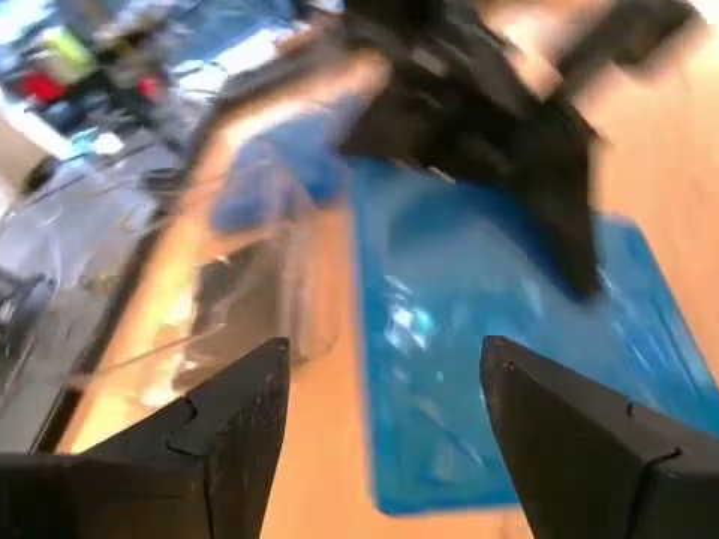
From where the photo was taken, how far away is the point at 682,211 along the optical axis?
0.300 meters

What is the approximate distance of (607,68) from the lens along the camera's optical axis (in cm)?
21.5

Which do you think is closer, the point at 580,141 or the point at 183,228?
the point at 580,141

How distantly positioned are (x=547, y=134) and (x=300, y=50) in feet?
2.018

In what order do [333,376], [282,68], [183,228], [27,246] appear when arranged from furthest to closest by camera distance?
[27,246]
[282,68]
[183,228]
[333,376]

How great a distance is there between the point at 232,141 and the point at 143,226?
179 mm

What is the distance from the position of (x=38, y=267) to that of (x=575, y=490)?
413.7cm

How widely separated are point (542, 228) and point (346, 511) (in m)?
0.204

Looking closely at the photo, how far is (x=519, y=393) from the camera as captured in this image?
0.281ft

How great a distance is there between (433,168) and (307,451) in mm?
211

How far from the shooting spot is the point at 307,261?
457 millimetres

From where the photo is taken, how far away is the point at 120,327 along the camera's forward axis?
569mm

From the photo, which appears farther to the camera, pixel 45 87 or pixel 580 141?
pixel 45 87

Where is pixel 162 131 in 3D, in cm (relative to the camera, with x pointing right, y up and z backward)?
(-132.5, 93.0, -316.6)

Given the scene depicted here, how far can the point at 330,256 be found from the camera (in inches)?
17.47

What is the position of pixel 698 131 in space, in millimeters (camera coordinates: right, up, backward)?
(218, 89, -325)

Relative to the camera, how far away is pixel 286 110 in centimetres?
66.5

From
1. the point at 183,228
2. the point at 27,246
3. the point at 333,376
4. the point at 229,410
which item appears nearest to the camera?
the point at 229,410

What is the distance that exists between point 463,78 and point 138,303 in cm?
49.3

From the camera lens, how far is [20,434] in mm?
2382

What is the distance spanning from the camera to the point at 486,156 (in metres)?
0.247

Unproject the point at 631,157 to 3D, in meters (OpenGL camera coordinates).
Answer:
(0.183, 0.076, -0.339)

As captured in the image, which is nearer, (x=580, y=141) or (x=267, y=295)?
(x=580, y=141)
